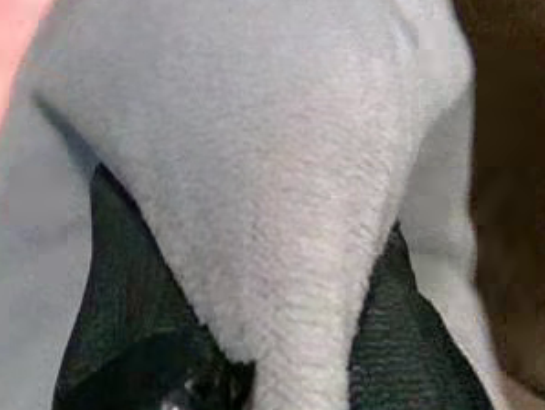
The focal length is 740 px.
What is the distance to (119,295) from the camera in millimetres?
63

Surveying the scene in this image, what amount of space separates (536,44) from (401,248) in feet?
2.128

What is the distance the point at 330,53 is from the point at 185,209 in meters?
0.020

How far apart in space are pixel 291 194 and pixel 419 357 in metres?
0.016

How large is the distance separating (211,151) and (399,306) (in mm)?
20

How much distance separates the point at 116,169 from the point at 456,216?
0.083m

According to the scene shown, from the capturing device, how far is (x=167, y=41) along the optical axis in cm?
7.4

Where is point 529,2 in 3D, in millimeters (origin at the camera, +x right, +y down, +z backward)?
(226, -180, -677)

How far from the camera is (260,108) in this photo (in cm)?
6.5

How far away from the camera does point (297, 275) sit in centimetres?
5.9

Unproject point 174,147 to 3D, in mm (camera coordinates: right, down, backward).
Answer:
(-9, -5, -67)

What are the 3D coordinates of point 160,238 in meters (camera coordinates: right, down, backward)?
(-0.010, 0.003, -0.064)

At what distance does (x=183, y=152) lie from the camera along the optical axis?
0.066 metres

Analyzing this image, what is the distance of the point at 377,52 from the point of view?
73 mm

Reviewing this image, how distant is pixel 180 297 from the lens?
61 millimetres

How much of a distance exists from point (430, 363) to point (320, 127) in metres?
0.021

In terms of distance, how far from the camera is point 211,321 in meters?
0.060

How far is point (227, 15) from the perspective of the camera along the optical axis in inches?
2.85
